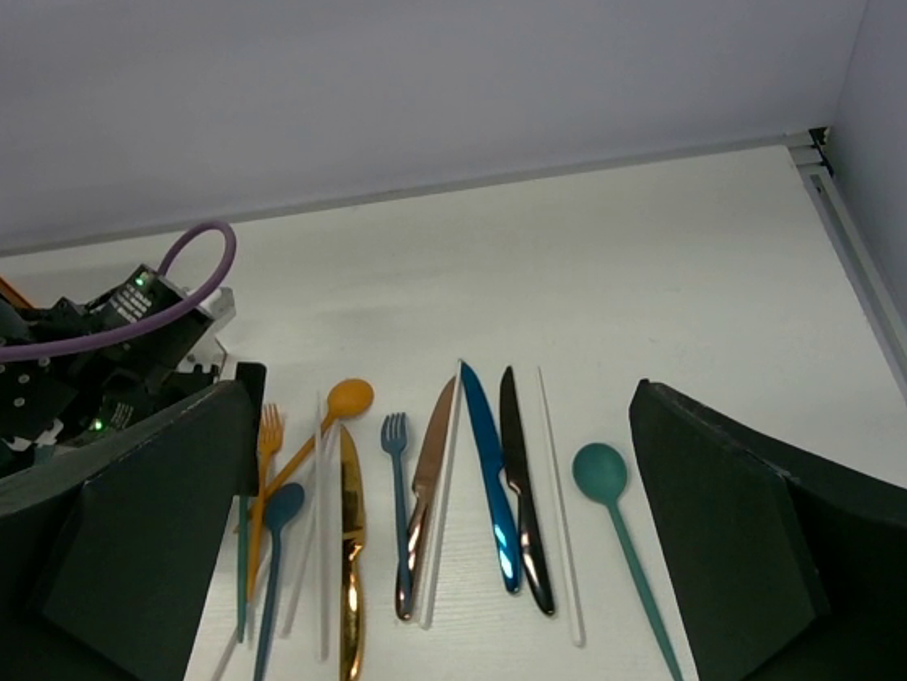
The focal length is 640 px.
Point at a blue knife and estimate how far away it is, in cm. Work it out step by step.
Pixel: (492, 470)
Opposite edges: (471, 367), (518, 590)
Size in the image = √((518 − 471)² + (590 − 367)²) = 228 px
True size ≈ 20.1 cm
Distance = focal length × true size ÷ size in the image = 640 × 20.1 ÷ 228 = 56.4 cm
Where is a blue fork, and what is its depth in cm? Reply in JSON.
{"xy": [393, 437], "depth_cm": 56.5}
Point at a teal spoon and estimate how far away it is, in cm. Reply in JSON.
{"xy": [604, 479], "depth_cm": 49.8}
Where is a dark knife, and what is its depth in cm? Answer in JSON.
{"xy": [518, 487], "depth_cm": 52.0}
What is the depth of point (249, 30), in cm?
65.2
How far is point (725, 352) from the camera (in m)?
0.557
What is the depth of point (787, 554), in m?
0.081
